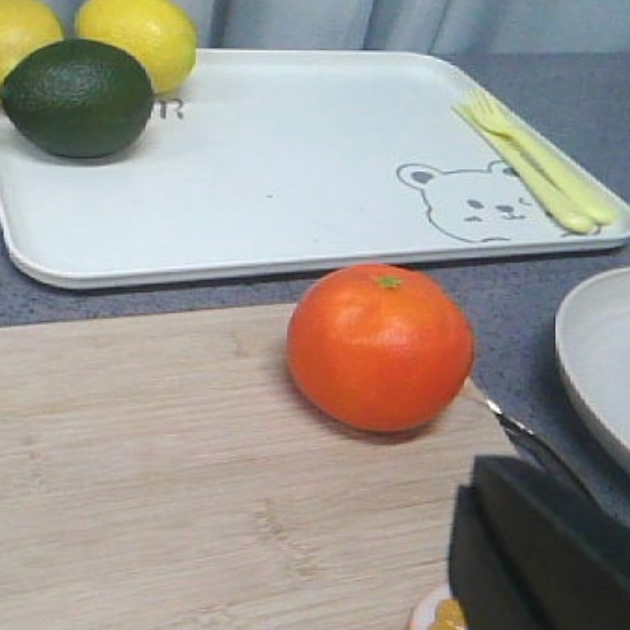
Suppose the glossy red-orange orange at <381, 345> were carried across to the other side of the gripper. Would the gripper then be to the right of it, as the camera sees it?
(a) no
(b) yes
(b)
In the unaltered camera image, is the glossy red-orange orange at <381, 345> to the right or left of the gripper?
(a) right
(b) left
(a)
